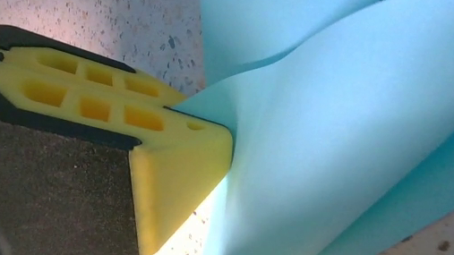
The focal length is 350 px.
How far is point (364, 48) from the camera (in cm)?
6.6
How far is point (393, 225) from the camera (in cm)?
7.3
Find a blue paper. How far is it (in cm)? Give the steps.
Position in the image: (331, 123)
Edges: (307, 40), (385, 193)
Apparent size = sqrt((385 - 307)^2 + (193 - 40)^2) = 172 px
Physical size: about 3.6 cm
Depth = focal length * physical size / apparent size = 350 * 3.6 / 172 = 7.3 cm
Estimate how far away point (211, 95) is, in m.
0.10
